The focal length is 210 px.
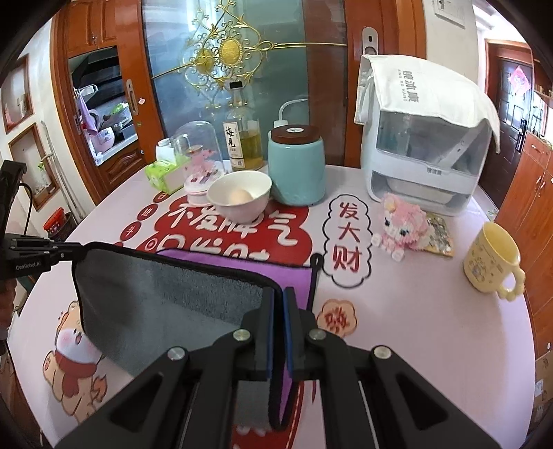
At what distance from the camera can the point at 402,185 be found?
1.193 feet

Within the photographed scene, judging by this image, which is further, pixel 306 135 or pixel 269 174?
pixel 269 174

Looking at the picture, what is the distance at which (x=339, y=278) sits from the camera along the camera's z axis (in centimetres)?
28.2

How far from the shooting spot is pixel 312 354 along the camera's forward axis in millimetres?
69

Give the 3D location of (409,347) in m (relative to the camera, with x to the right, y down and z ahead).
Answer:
(0.161, 0.134, 0.195)

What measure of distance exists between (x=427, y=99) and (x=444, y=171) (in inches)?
5.35

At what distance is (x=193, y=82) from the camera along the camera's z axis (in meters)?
0.487

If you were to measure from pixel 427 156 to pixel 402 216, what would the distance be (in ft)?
0.509

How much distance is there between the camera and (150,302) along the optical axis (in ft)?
0.544

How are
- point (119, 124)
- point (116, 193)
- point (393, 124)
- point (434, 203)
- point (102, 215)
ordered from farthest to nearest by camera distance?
point (119, 124)
point (116, 193)
point (102, 215)
point (434, 203)
point (393, 124)

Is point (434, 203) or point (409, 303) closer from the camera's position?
point (409, 303)

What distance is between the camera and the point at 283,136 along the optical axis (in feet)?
1.068

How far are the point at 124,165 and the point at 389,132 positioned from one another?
165.8cm

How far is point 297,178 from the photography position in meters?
0.355

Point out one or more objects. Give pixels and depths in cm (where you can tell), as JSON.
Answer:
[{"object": "pink toy", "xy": [403, 226], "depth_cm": 26.4}, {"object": "yellow mug", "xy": [493, 261]}]

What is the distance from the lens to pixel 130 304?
165mm

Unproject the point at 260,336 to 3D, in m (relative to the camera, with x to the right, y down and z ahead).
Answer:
(-0.007, 0.039, 0.076)

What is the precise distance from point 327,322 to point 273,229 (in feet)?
0.609
